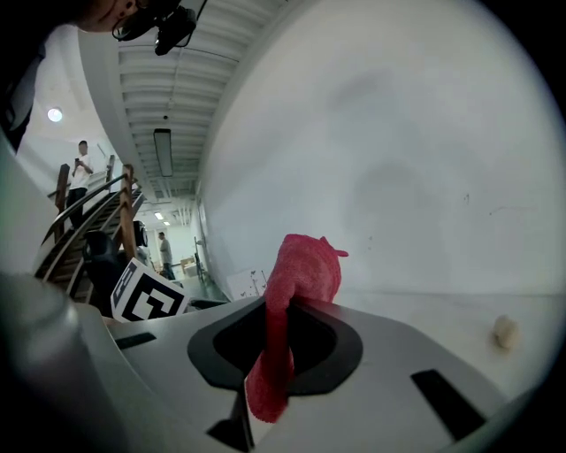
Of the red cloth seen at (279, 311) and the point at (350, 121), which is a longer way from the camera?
the point at (350, 121)
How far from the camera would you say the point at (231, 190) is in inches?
38.5 inches
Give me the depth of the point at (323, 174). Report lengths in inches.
15.3 inches
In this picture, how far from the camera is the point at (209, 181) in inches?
61.4 inches
